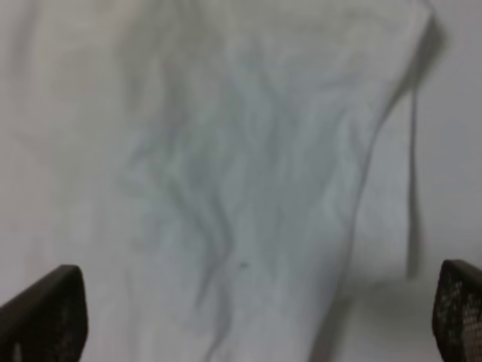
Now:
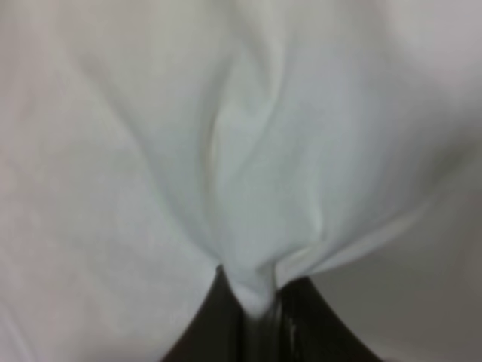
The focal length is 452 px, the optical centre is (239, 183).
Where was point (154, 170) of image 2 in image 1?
[346, 145]
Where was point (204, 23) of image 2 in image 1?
[366, 58]
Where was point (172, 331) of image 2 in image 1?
[369, 248]
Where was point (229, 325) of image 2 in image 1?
on the gripper
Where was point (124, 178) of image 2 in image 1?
[328, 153]
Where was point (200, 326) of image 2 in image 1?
on the gripper
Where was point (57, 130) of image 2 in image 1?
[289, 132]
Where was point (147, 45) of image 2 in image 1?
[335, 76]
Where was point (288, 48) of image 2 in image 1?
[418, 61]
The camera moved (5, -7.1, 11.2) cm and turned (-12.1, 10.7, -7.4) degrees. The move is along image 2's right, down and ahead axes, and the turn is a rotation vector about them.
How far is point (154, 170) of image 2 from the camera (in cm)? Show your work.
Match in image 1: (346, 145)
Lens distortion: small
Corrected for the turn = (346, 145) rotated by (12.1, -10.7, 7.4) degrees = (272, 57)
Disparity in x = 272 − 154 = 118 px
Pixels from centre = 272 − 239 = 33 px
Depth = (focal length × move right − pixels from centre × move ahead) ÷ disparity = (452 × 5 − 33 × 11.2) ÷ 118 = (2260 − 369.6) ÷ 118 = 1890.4 ÷ 118 = 16.0 cm
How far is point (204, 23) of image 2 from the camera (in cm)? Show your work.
Match in image 1: (366, 58)
Lens distortion: small
Corrected for the turn = (366, 58) rotated by (12.1, -10.7, 7.4) degrees = (307, -32)
Disparity in x = 307 − 204 = 103 px
Pixels from centre = 307 − 239 = 68 px
Depth = (focal length × move right − pixels from centre × move ahead) ÷ disparity = (452 × 5 − 68 × 11.2) ÷ 103 = (2260 − 761.6) ÷ 103 = 1498.4 ÷ 103 = 14.5 cm
